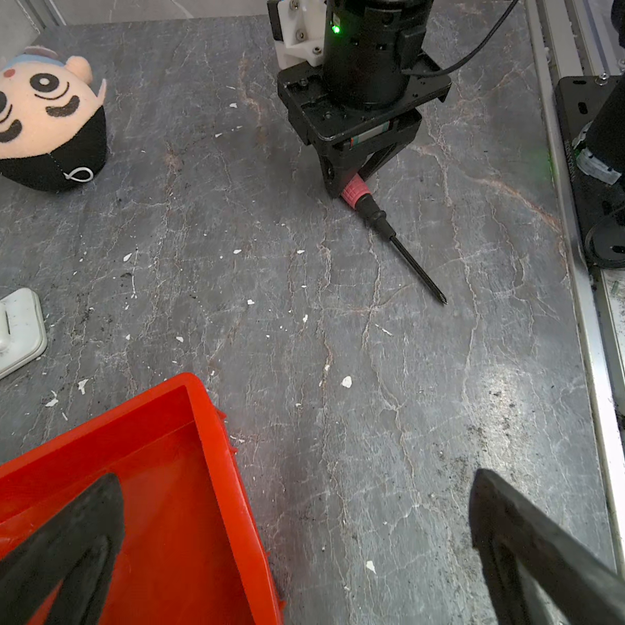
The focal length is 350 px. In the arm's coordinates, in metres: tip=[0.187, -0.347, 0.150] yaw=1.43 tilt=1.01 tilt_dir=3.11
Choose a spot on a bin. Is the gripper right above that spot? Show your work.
Bin: pixel (222, 445)
Where the gripper would land: (334, 511)
Error right in the picture ≈ -0.053 m
Error up in the picture ≈ 0.029 m
Picture right, in the arm's axes = (cos(yaw), sin(yaw)) = (cos(1.43), sin(1.43)) = (0.140, 0.990)
Picture up, in the arm's axes = (-sin(yaw), cos(yaw)) = (-0.990, 0.140)
Move = error right × picture right + error up × picture up = -0.053 × (0.140, 0.990) + 0.029 × (-0.990, 0.140) = (-0.036, -0.048) m
Goal = tip + move = (0.187, -0.347) + (-0.036, -0.048) = (0.151, -0.395) m
Length of the move = √((-0.036)² + (-0.048)²) = 0.060 m
Lined up (within 0.02 m)? 0.060 ≥ 0.02, so no
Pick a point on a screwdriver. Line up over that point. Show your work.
Screwdriver: pixel (376, 212)
Where the gripper would land: (334, 511)
Error right in the picture ≈ 0.051 m
Error up in the picture ≈ 0.206 m
Picture right, in the arm's axes = (cos(yaw), sin(yaw)) = (cos(1.43), sin(1.43)) = (0.140, 0.990)
Picture up, in the arm's axes = (-sin(yaw), cos(yaw)) = (-0.990, 0.140)
Move = error right × picture right + error up × picture up = 0.051 × (0.140, 0.990) + 0.206 × (-0.990, 0.140) = (-0.197, 0.079) m
Goal = tip + move = (0.187, -0.347) + (-0.197, 0.079) = (-0.010, -0.268) m
Length of the move = √((-0.197)² + 0.079²) = 0.212 m
Already lined up (within 0.02 m)? 0.212 ≥ 0.02, so no
